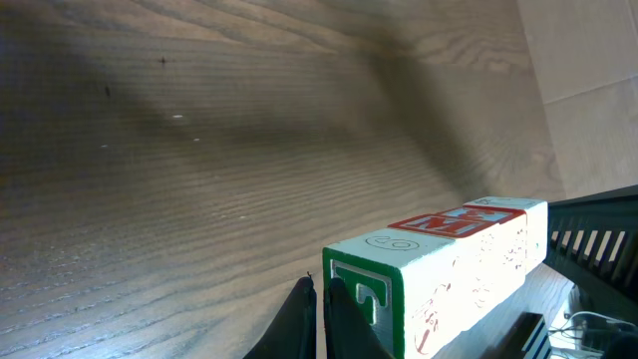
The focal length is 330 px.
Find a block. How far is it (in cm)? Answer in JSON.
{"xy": [429, 270], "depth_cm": 9.1}
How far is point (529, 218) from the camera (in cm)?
13.5
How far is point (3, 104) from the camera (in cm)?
15.0
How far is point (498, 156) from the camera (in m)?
0.53
